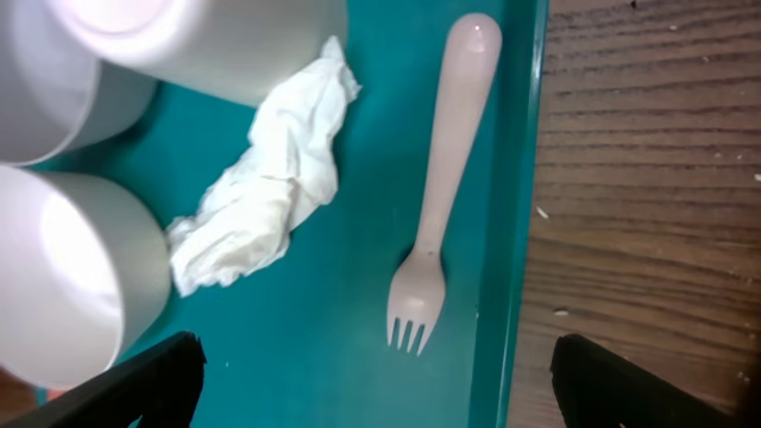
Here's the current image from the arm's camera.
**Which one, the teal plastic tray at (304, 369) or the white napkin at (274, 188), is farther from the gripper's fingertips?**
teal plastic tray

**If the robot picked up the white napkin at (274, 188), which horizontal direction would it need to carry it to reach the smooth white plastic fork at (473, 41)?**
right

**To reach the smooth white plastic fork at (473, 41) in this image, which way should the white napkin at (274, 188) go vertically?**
up

